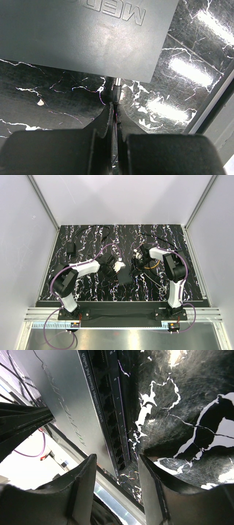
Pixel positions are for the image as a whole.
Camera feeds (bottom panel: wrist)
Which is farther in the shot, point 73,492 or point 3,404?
point 3,404

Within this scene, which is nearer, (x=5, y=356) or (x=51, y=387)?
(x=51, y=387)

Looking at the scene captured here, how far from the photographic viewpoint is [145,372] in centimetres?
8.4

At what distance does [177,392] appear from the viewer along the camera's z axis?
78 mm

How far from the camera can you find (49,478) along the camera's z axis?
2.659 metres

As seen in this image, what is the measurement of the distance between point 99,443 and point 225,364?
0.103 meters

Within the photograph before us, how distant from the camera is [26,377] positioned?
26.4 centimetres

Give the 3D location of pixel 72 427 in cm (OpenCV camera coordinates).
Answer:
(-4.7, -1.1, 16.5)

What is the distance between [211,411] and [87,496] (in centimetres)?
8.9

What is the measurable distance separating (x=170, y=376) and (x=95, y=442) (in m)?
0.087

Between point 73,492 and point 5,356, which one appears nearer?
point 73,492

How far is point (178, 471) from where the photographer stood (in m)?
0.125

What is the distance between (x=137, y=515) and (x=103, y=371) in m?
0.373

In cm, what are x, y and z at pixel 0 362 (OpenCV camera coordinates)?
(-24.6, -15.9, 32.7)

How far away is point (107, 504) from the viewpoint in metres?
0.774

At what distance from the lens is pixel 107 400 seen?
0.101 m

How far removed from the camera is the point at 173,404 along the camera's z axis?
8.5cm
